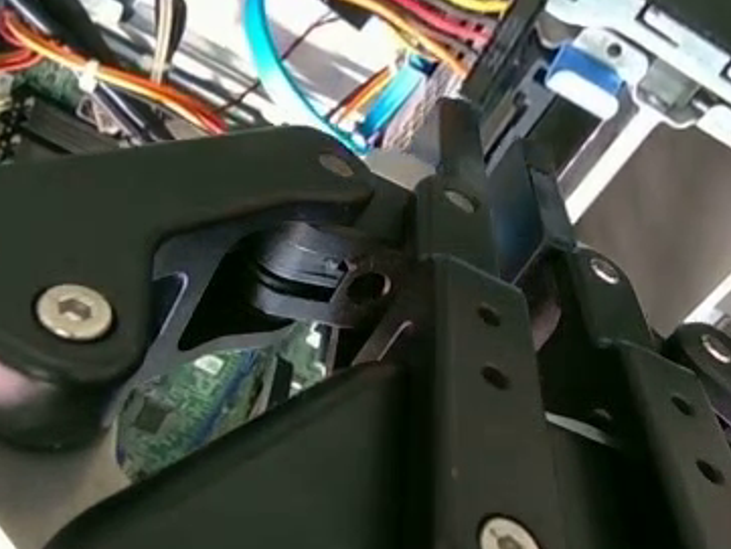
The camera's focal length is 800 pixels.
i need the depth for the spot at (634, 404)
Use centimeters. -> ~9.1 cm
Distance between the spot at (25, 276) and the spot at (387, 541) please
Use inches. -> ~1.6 in
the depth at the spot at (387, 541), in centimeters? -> ~7.0 cm
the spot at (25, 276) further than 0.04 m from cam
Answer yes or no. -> Yes
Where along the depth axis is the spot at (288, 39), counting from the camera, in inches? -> ~13.4 in
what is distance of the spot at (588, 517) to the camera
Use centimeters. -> ~8.1 cm
